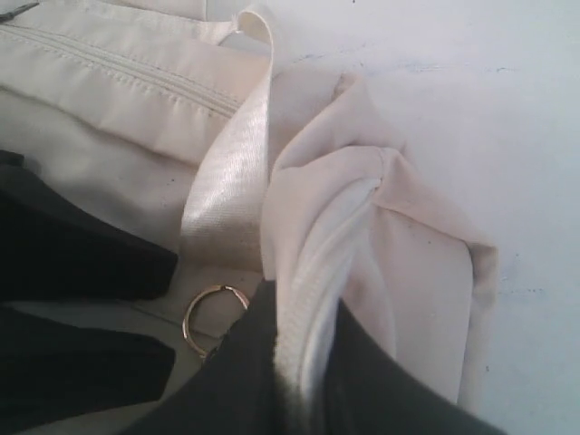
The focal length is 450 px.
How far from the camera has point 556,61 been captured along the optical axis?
0.30 m

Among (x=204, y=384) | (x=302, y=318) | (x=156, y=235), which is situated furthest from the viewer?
(x=156, y=235)

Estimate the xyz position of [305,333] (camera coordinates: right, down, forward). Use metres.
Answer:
(0.003, 0.027, 0.091)

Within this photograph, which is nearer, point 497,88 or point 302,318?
point 302,318

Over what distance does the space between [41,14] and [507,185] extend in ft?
1.01

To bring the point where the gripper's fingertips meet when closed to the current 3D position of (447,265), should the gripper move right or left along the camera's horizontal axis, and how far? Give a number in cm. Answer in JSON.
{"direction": "right", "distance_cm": 8.2}

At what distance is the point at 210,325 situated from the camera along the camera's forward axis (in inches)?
8.54

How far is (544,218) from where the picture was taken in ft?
0.89

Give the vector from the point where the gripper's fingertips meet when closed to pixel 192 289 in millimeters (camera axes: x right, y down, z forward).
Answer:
(-49, 11, 102)

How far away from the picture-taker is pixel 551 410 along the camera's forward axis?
0.794 feet

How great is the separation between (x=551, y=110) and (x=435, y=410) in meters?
0.28

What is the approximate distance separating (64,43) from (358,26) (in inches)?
7.53

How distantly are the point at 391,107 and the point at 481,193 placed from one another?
8.0 cm

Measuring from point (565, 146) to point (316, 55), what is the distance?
0.558 feet

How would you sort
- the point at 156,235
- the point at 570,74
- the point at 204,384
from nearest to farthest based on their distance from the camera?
the point at 204,384, the point at 156,235, the point at 570,74

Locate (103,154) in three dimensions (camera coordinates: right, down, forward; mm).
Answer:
(-101, -24, 246)

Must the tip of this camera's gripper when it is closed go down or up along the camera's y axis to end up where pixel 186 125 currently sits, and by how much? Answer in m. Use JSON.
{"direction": "up", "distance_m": 0.074}

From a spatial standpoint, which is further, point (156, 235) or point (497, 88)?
point (497, 88)

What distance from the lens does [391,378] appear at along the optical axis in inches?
2.88

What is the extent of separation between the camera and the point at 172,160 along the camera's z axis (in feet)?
0.81

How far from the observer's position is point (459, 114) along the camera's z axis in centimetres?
29.3

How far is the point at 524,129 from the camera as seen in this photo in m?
0.29

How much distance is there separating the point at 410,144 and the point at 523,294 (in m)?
0.11

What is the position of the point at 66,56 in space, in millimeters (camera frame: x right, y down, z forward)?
(-130, -83, 263)

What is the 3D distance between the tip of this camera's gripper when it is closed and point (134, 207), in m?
0.15

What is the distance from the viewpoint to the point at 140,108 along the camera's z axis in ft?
0.83

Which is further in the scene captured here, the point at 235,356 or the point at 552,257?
the point at 552,257
